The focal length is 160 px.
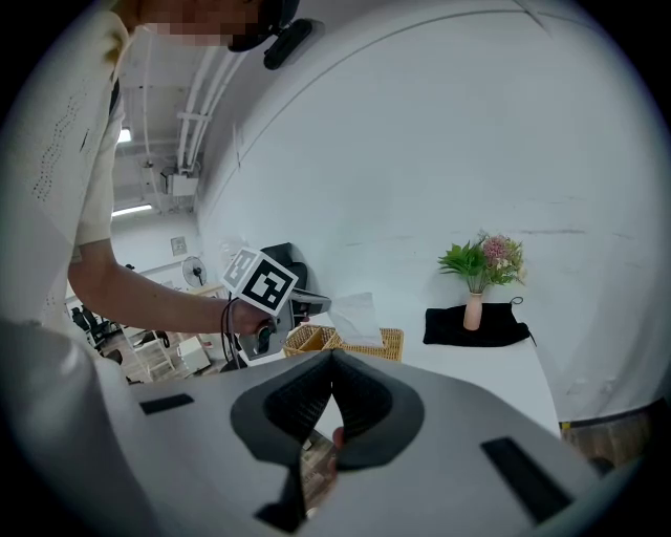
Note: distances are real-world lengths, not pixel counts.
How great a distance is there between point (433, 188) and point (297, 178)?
30.53 inches

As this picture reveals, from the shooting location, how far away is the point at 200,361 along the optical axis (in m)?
1.45

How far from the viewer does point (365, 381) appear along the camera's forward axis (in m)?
0.08

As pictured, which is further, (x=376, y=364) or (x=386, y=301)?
(x=386, y=301)

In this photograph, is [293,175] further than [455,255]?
Yes

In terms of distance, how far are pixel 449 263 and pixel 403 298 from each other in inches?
10.91

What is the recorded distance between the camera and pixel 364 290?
2.599 ft

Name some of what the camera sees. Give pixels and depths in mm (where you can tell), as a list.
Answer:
- black cloth (491,330)
- box (388,343): 329 mm
- white tissue (356,316)

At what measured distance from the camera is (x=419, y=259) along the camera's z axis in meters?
0.59

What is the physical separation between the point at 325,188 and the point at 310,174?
150mm

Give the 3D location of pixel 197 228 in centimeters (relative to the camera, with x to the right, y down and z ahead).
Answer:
(-405.8, -123.7, 369.1)

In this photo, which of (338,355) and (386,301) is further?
(386,301)

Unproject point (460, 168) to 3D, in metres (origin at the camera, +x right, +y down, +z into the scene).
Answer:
(0.435, -0.356, 0.409)

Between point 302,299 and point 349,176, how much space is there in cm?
67.0

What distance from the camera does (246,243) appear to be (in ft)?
5.10

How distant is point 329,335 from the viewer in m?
0.45

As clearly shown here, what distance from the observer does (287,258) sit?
103.3 centimetres

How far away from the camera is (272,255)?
3.636 ft
